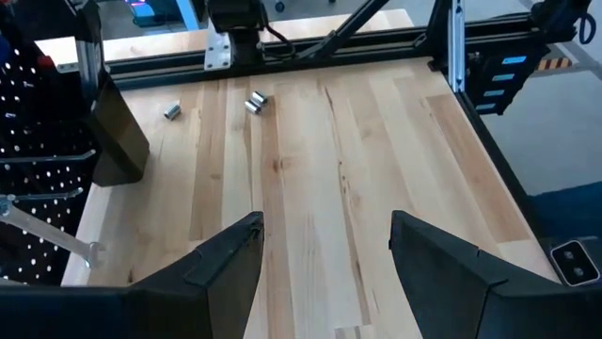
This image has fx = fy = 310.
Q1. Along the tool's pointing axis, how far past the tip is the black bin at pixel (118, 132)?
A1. 0.275 meters

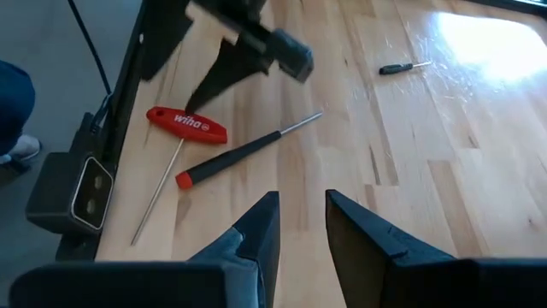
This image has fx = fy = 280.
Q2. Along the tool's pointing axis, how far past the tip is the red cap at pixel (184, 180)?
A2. 0.114 meters

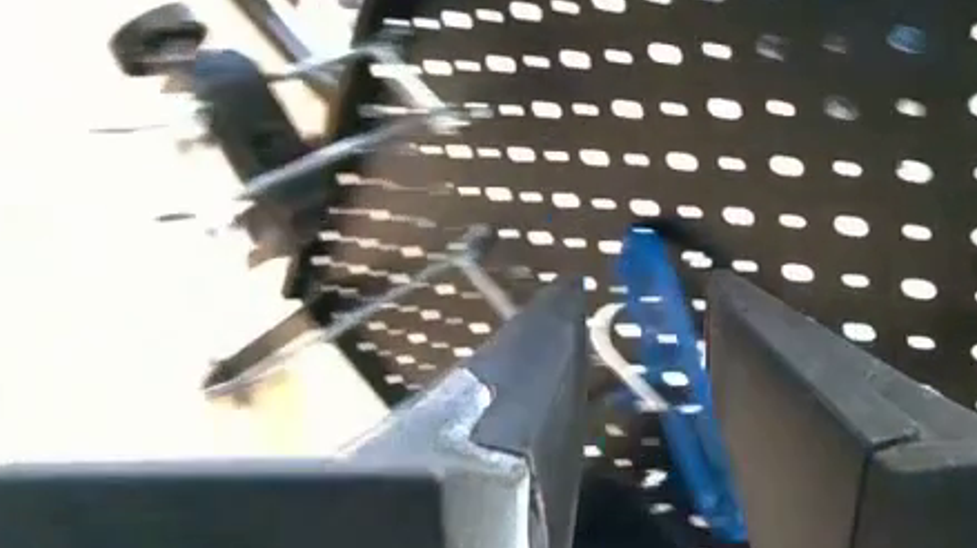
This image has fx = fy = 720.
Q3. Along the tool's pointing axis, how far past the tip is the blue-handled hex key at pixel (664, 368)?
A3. 0.119 meters

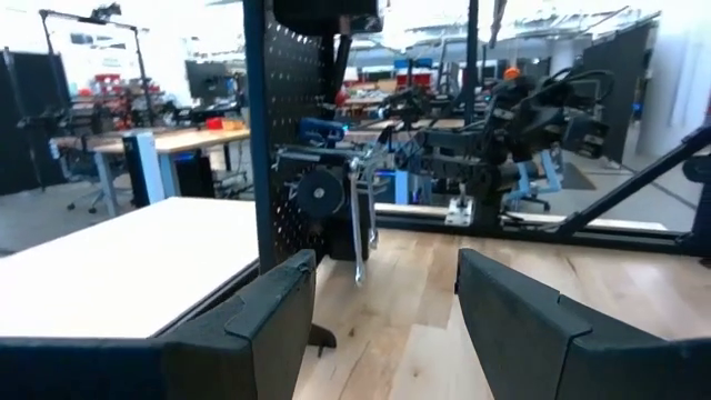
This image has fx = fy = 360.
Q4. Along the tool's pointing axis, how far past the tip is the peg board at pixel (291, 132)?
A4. 0.324 meters

